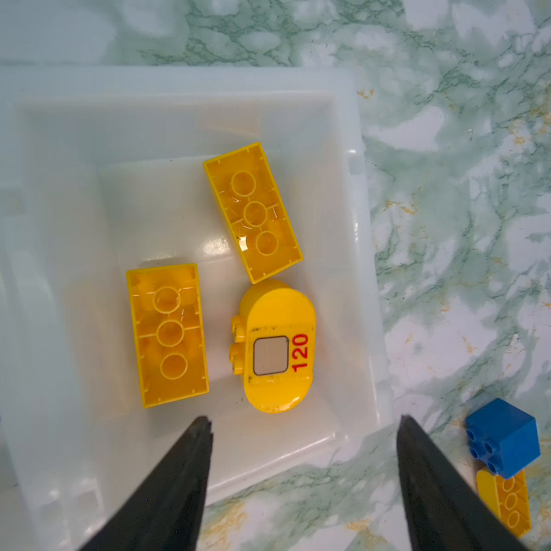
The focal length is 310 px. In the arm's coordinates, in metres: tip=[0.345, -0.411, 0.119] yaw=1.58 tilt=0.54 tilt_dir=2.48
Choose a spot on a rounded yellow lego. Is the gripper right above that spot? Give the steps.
Rounded yellow lego: at (272, 351)
Where the gripper would land: (251, 356)
Gap right in the image: about 0.011 m
Gap up in the image: about 0.002 m
Image right, in the arm's axes = (cos(yaw), sin(yaw)) = (cos(1.58), sin(1.58)) = (-0.009, 1.000)
Image up, in the arm's axes = (-sin(yaw), cos(yaw)) = (-1.000, -0.009)
Move = gap right * image right + gap up * image up = 0.011 * (-0.009, 1.000) + 0.002 * (-1.000, -0.009) = (-0.002, 0.011) m
Goal = tip + move = (0.345, -0.411) + (-0.002, 0.011) = (0.343, -0.400) m
Length of the move = sqrt((-0.002)^2 + 0.011^2) = 0.011 m
Lined up (within 0.02 m)? 0.011 < 0.02, so yes
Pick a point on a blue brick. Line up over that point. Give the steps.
Blue brick: at (502, 429)
Where the gripper would land: (251, 356)
Gap right in the image: about 0.193 m
Gap up in the image: about -0.080 m
Image right, in the arm's axes = (cos(yaw), sin(yaw)) = (cos(1.58), sin(1.58)) = (-0.009, 1.000)
Image up, in the arm's axes = (-sin(yaw), cos(yaw)) = (-1.000, -0.009)
Move = gap right * image right + gap up * image up = 0.193 * (-0.009, 1.000) + (-0.080) * (-1.000, -0.009) = (0.078, 0.194) m
Goal = tip + move = (0.345, -0.411) + (0.078, 0.194) = (0.423, -0.217) m
Length of the move = sqrt(0.078^2 + 0.194^2) = 0.209 m
Lined up before the move (within 0.02 m)? 0.209 >= 0.02, so no
